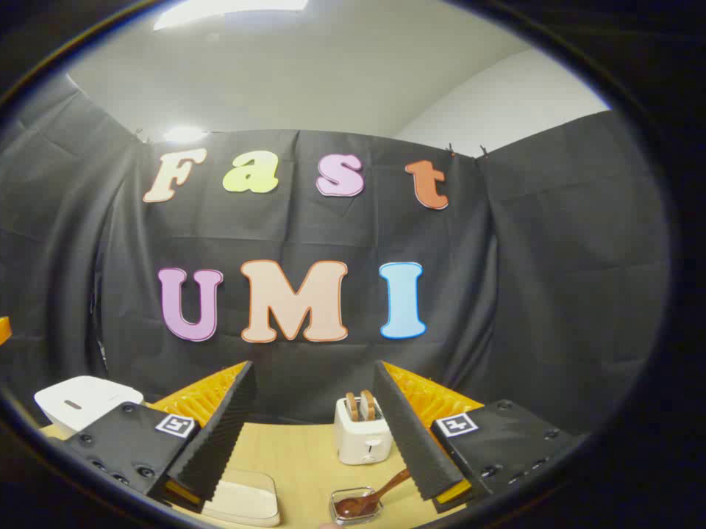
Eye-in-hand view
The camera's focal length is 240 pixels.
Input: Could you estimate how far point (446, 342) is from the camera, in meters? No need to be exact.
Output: 0.81 m
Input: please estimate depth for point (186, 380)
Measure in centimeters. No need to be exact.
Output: 61 cm
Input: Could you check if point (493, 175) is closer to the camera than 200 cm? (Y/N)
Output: Y
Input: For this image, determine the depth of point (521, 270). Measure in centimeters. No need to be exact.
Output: 81 cm
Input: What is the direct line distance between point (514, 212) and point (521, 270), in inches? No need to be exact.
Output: 12 in
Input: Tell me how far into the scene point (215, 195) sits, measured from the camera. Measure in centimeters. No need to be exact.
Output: 77 cm
